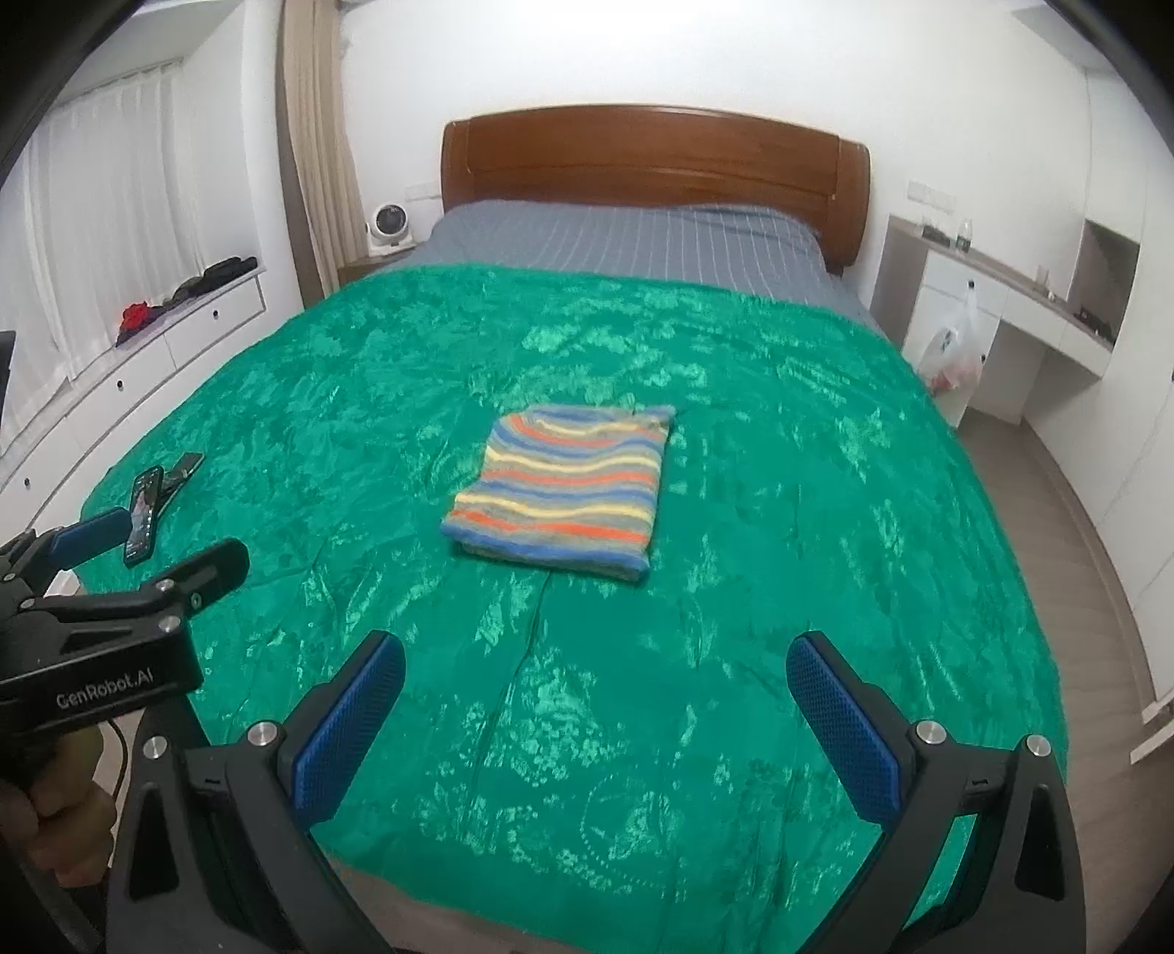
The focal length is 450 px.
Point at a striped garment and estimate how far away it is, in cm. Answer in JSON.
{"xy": [564, 492], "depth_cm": 47.0}
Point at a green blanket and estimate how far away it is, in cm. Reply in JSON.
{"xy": [596, 763], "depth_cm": 28.5}
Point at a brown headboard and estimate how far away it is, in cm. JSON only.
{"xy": [560, 153], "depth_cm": 146.1}
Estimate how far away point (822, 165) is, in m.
1.245
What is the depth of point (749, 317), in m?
0.879
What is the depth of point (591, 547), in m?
0.408
